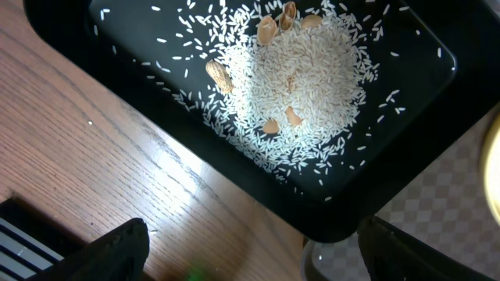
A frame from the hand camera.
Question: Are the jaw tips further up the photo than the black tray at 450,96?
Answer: no

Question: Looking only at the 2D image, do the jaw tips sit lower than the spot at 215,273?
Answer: no

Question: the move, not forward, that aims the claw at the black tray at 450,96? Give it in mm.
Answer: 155 millimetres right, then 17 millimetres up

